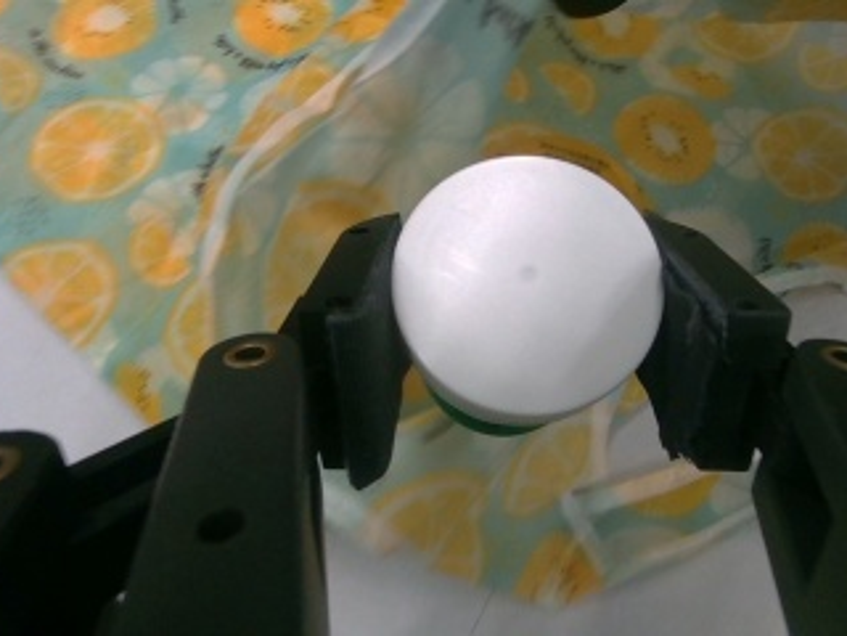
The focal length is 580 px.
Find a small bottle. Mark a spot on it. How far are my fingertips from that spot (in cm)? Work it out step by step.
Where the fingertips would meet: at (504, 293), depth ≈ 10.8 cm
Small bottle: at (528, 284), depth ≈ 7.7 cm
Ahead = object depth - fingertip depth = 7.7 - 10.8 = -3.1 cm
Right of the fingertips ≈ 0.2 cm
Down from the fingertips ≈ 0.0 cm
Distance = √(ahead² + right² + down²) = √((-3.1)² + 0.2² + 0.0²) = 3.1 cm
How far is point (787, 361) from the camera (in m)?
0.066
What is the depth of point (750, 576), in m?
0.206
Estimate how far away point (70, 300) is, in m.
0.219
